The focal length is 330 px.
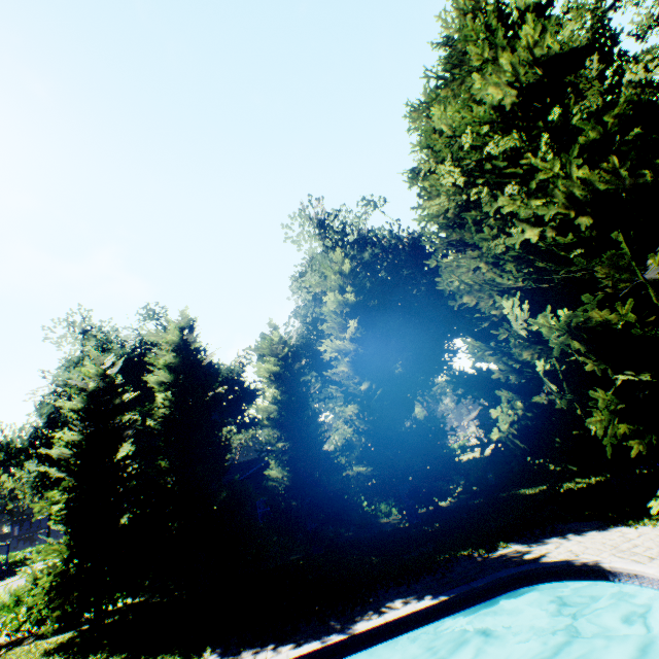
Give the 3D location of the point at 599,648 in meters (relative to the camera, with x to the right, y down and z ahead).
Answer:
(6.68, 7.87, 8.14)

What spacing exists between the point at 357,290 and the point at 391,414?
7.69 meters

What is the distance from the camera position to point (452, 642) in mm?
8305

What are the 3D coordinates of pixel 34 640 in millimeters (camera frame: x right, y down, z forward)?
(-12751, 13463, 14242)

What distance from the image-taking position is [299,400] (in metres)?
17.5

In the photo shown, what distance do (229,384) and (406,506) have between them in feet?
91.2

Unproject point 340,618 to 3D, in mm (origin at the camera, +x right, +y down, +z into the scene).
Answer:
(298, 7964, 9086)

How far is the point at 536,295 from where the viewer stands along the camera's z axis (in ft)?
45.6

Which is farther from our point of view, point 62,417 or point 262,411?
point 62,417

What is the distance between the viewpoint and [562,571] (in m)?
8.77

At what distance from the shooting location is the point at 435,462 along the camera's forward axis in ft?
53.3

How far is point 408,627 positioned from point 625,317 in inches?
452

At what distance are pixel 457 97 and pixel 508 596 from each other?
71.9ft

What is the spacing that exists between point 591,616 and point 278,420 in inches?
518

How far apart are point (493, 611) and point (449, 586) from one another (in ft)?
3.73

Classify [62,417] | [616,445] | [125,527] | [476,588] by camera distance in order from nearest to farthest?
[476,588] → [616,445] → [125,527] → [62,417]

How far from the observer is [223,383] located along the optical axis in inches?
1603

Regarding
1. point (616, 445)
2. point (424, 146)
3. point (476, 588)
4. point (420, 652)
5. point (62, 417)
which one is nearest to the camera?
point (420, 652)

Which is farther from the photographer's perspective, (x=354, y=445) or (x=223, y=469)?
(x=354, y=445)

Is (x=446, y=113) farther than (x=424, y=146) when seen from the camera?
No

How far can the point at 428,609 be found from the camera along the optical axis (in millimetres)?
8500

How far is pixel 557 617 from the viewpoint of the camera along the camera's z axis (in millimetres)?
8602

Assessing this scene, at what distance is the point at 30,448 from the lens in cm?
3102
